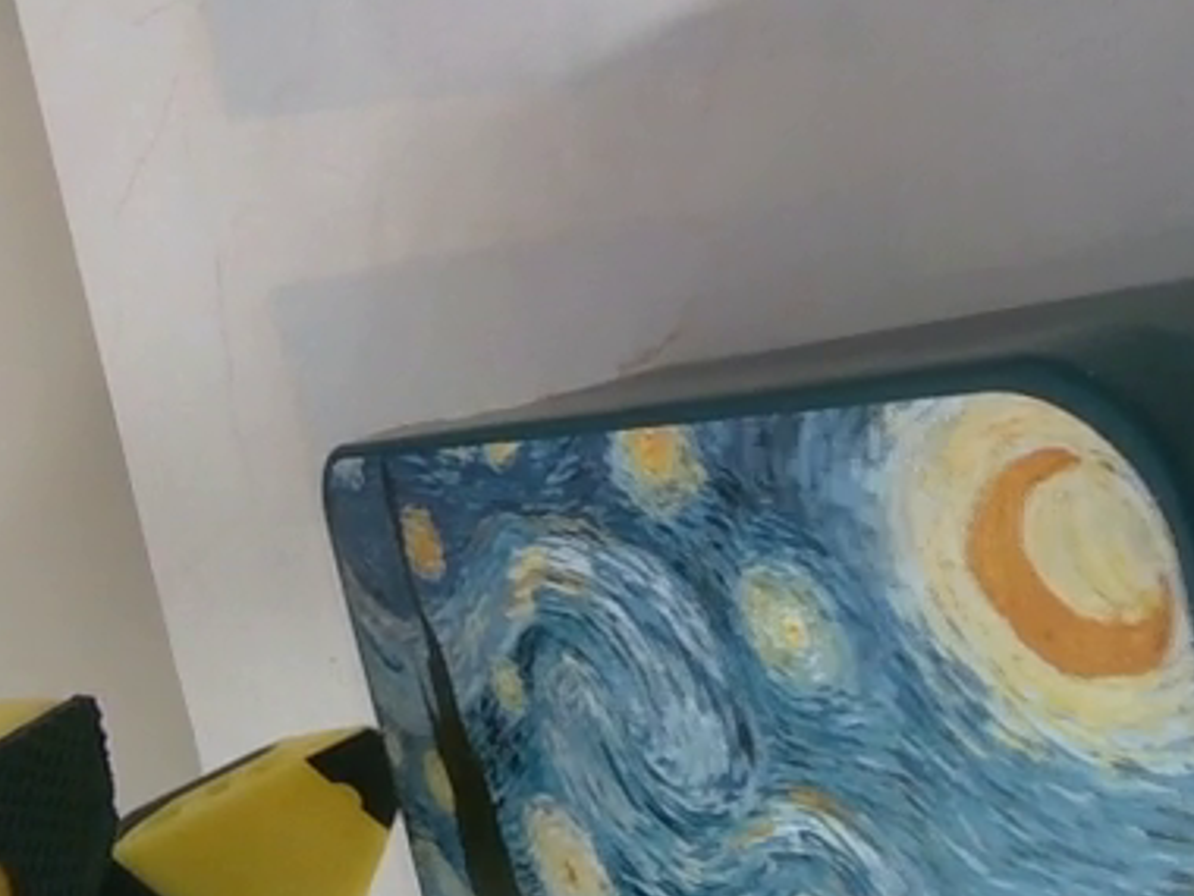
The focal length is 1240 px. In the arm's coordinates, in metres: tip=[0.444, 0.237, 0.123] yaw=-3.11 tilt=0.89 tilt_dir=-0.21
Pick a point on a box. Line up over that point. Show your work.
Box: pixel (862, 730)
Going straight down, the gripper lands at: (953, 623)
Offset right in the image ≈ -0.011 m
Offset up in the image ≈ -0.017 m
Image right, in the arm's axes = (cos(yaw), sin(yaw)) = (cos(-3.11), sin(-3.11)) = (-1.000, -0.032)
Image up, in the arm's axes = (-sin(yaw), cos(yaw)) = (0.032, -1.000)
Move = offset right × image right + offset up × image up = -0.011 × (-1.000, -0.032) + (-0.017) × (0.032, -1.000) = (0.010, 0.017) m
Goal = tip + move = (0.444, 0.237) + (0.010, 0.017) = (0.454, 0.254) m
Length of the move = √(0.010² + 0.017²) = 0.01972 m
Lined up to begin with (within 0.02 m)? 0.01972 < 0.02, so yes
